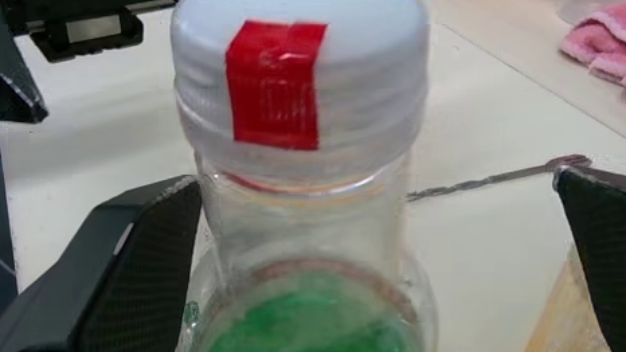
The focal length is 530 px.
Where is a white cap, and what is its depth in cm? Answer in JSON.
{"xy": [374, 51], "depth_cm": 6.2}
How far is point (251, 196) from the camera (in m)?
0.08
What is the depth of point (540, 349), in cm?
19.5
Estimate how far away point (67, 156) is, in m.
0.34
